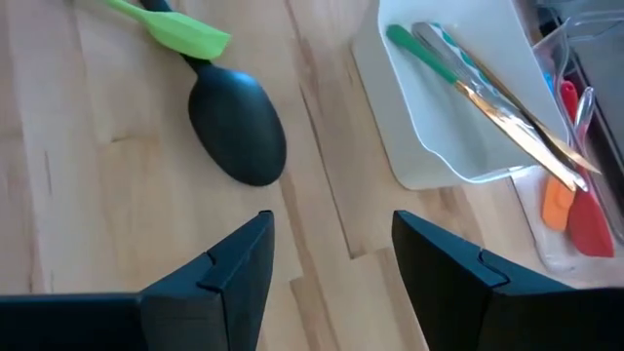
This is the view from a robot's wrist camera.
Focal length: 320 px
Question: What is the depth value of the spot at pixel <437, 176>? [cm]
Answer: Depth: 25.6 cm.

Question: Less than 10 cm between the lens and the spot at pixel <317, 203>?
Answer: no

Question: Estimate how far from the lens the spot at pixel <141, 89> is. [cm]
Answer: Depth: 26.4 cm.

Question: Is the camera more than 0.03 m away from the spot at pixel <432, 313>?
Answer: yes

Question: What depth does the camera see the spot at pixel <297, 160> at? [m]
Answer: It's roughly 0.288 m from the lens.

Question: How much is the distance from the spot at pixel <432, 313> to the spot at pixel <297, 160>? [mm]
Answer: approx 215 mm

